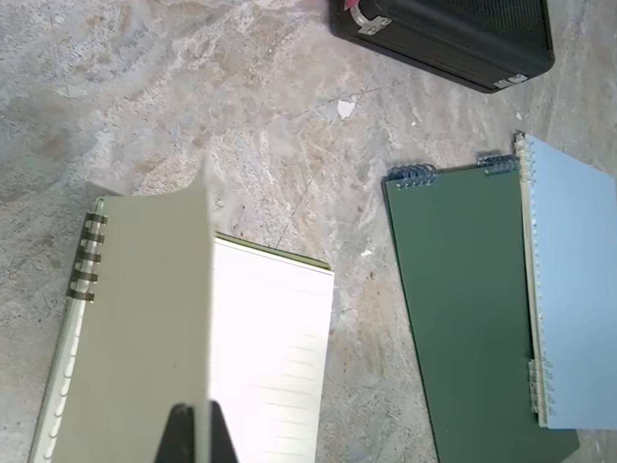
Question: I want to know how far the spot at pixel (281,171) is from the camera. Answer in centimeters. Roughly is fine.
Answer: about 30 cm

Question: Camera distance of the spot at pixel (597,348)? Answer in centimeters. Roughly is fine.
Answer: about 52 cm

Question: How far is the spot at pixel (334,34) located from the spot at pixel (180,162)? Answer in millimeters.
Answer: about 183 mm

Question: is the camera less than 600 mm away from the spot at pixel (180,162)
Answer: yes

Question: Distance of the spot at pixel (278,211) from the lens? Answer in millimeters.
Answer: about 300 mm

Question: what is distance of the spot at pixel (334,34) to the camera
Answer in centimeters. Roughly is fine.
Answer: about 35 cm

